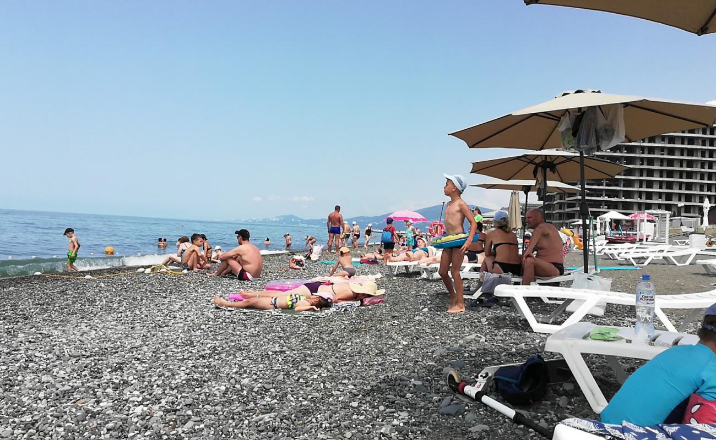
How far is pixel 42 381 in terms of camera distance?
12.9ft

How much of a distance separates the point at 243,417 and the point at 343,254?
19.5ft

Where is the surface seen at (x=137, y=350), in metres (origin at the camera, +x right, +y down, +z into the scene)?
(-2.34, 1.38, 4.87)

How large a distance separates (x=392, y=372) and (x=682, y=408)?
2302mm

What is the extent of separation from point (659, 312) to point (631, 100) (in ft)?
6.71

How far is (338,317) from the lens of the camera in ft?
21.1

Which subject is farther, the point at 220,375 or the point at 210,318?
the point at 210,318

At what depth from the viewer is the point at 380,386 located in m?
3.57

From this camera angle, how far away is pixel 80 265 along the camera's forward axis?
1786 centimetres

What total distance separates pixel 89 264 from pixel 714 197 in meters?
88.0

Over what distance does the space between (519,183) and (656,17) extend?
8.26m

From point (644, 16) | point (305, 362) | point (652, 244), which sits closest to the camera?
point (644, 16)

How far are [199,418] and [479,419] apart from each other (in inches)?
74.6

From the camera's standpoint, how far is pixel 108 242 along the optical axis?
3578 cm

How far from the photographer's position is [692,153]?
77562 mm

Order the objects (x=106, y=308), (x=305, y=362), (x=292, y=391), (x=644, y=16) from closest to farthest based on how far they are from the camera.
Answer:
(x=644, y=16)
(x=292, y=391)
(x=305, y=362)
(x=106, y=308)

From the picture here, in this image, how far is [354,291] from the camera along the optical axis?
7363 millimetres

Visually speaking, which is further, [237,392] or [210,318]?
[210,318]

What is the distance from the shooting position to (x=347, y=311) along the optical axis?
6.91m

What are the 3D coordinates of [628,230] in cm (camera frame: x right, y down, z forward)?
(3045, 121, 5156)

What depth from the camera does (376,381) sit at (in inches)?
145

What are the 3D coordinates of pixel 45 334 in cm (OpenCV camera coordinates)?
(-381, 140, 559)
